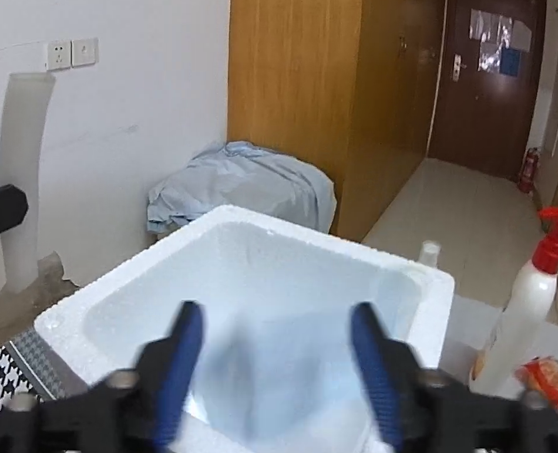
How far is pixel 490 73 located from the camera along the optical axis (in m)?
2.859

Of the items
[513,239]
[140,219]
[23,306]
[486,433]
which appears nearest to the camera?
[486,433]

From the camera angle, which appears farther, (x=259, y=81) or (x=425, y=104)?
(x=425, y=104)

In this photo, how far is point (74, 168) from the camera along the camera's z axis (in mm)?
1012

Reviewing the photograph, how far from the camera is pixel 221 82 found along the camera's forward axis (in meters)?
1.483

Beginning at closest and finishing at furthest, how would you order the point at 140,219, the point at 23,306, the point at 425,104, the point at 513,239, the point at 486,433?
the point at 486,433 < the point at 23,306 < the point at 140,219 < the point at 513,239 < the point at 425,104

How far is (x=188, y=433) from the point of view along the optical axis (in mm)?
113

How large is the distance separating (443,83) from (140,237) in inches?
126.74

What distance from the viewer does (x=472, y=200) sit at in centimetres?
263.5

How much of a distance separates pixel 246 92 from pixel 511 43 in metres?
2.892

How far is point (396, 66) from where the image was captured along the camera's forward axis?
66.42 inches

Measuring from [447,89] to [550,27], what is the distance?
1.353 m

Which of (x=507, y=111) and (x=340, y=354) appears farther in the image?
(x=507, y=111)

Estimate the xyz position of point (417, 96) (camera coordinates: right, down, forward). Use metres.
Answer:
(1.024, -0.950, 2.389)

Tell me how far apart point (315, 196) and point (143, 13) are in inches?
36.32

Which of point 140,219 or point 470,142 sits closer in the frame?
point 140,219

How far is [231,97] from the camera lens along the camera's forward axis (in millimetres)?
1544

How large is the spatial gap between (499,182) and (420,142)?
3.201 feet

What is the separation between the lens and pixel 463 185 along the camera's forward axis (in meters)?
2.915

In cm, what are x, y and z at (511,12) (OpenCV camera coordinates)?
(224.8, -204.4, 246.5)

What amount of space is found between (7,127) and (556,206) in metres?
2.936

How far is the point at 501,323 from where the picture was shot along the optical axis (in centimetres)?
26.7

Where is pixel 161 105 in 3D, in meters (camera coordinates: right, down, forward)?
(-0.438, -0.452, 1.245)
